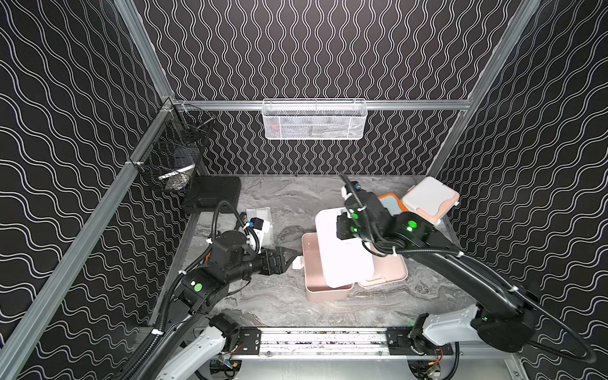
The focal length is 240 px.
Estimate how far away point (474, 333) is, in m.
0.489
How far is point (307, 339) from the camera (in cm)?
77.5
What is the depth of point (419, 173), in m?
1.267
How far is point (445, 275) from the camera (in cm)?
44.8
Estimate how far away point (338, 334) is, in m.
0.780
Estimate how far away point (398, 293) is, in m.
0.861
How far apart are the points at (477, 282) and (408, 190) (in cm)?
61.2
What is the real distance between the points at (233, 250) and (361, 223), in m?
0.279
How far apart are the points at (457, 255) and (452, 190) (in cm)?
65.3
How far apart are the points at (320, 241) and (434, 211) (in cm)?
50.2
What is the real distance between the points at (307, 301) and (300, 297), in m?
0.028
